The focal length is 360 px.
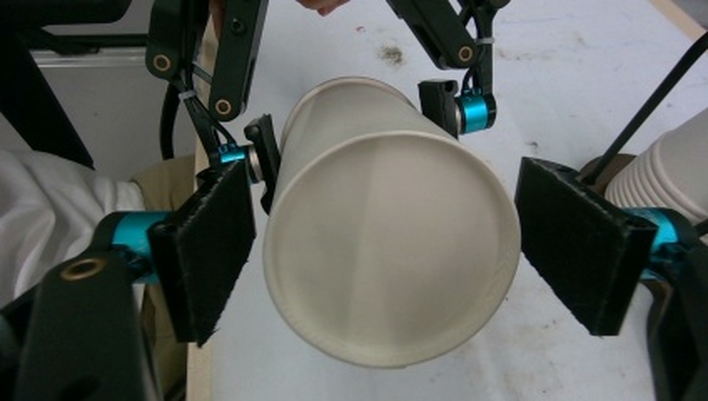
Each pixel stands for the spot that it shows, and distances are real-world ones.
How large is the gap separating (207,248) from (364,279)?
0.119ft

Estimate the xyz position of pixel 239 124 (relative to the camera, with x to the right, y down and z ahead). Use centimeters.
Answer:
(-9.3, -6.2, 29.7)

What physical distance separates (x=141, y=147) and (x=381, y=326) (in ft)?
3.709

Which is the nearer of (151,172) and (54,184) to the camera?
(54,184)

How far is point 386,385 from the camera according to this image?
0.199m

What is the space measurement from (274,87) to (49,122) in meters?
0.266

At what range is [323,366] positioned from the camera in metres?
0.203

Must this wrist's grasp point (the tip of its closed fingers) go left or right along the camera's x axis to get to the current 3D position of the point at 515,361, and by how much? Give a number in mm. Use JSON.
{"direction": "right", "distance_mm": 85}

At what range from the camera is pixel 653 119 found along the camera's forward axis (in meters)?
0.325

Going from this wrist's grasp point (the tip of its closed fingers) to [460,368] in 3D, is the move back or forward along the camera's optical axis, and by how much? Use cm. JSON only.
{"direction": "forward", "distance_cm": 9.3}

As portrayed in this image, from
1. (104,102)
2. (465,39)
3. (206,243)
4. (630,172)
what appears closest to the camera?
(206,243)

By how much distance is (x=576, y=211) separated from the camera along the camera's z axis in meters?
0.078

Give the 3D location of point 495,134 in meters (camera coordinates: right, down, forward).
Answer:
(0.119, -0.055, 0.304)

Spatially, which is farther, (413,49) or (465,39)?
(413,49)

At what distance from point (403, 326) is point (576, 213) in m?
0.048

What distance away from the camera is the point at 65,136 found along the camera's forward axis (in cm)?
40.9

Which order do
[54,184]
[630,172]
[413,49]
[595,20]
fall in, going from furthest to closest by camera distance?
1. [595,20]
2. [413,49]
3. [54,184]
4. [630,172]

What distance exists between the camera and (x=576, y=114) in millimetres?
323

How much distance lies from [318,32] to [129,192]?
9.48 inches

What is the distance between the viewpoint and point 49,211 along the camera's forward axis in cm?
25.6

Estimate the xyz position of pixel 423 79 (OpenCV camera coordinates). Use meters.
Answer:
(0.065, -0.112, 0.337)

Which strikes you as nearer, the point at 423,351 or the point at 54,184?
the point at 423,351

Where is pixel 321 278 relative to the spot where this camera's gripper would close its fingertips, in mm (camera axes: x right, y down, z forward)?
(-17, 12, -25)

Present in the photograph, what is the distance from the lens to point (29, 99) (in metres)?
0.362

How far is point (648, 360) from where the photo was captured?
21.3 centimetres

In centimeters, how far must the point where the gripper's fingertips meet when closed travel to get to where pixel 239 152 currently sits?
5.2
